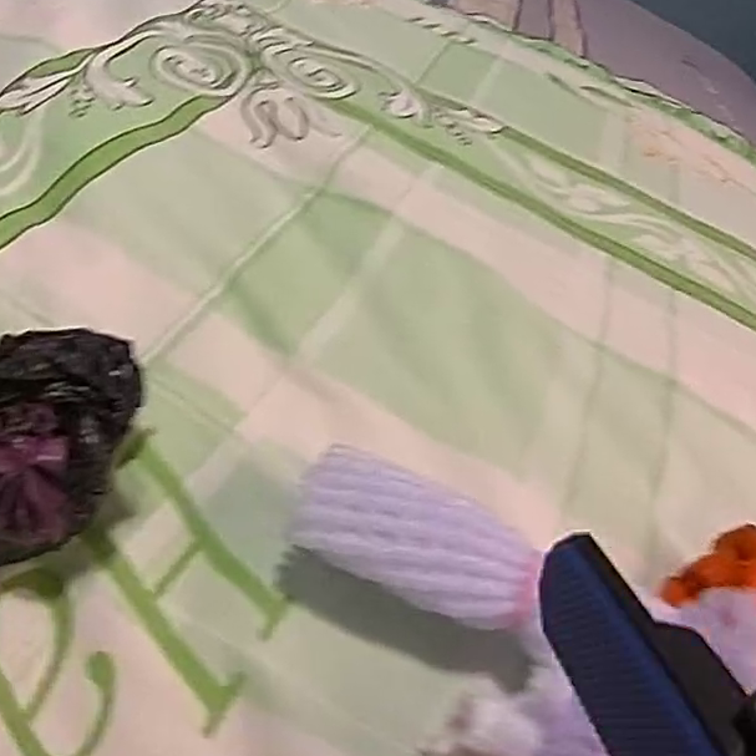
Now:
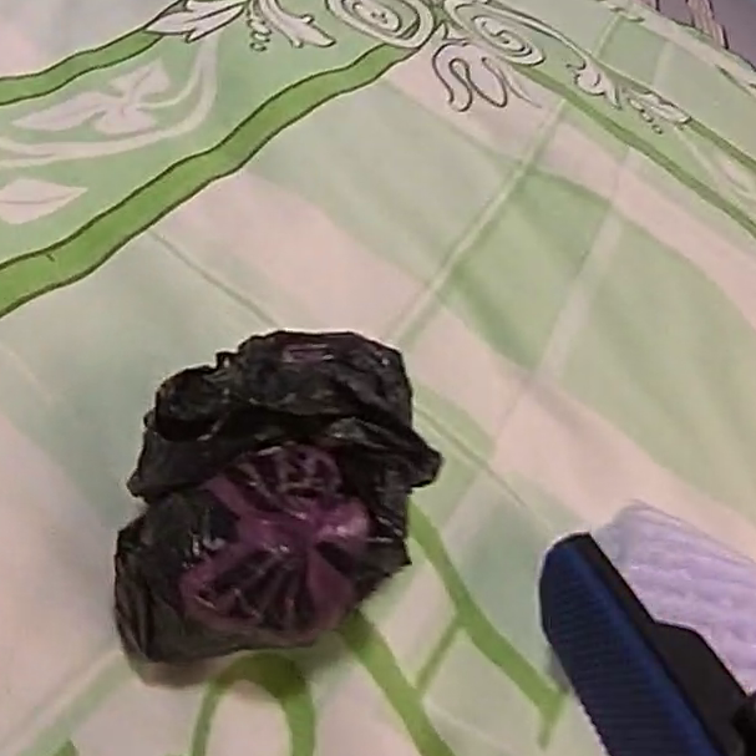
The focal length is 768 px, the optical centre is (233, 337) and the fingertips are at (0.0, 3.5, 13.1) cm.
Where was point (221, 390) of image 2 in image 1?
out of view
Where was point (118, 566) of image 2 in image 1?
out of view
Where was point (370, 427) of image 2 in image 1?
[74, 388]
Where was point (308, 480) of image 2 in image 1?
[29, 424]
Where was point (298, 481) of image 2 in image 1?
[22, 425]
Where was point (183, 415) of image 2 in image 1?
out of view
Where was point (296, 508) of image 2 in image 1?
[19, 442]
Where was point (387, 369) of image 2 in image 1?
[113, 352]
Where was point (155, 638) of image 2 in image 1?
out of view
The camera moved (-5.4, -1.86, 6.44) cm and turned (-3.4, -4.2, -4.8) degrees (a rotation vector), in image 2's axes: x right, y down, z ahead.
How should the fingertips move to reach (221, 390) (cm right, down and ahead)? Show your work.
In image 1: out of view, so can't triangulate
Depth ~ 14.8 cm
Right of the camera = (x - centre x) * depth / focal length = (221 - 233) * 14.8 / 768 = -0.2 cm
Down from the camera = (y - centre y) * depth / focal length = (390 - 337) * 14.8 / 768 = 1.0 cm
Offset = (right, down, depth) - fingertips = (-0.2, 1.0, 14.8) - (0.0, 3.5, 13.1) = (-0.2, -2.5, 1.7) cm
Would the fingertips close on that exact spot? no
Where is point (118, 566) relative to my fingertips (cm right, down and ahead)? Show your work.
In image 1: out of view, so can't triangulate
Depth ~ 14.7 cm
Right of the camera ~ -2.3 cm
Down from the camera ~ 4.5 cm
Offset = (right, down, depth) - fingertips = (-2.3, 4.5, 14.7) - (0.0, 3.5, 13.1) = (-2.3, 1.0, 1.6) cm
Would the fingertips close on that exact spot? maybe
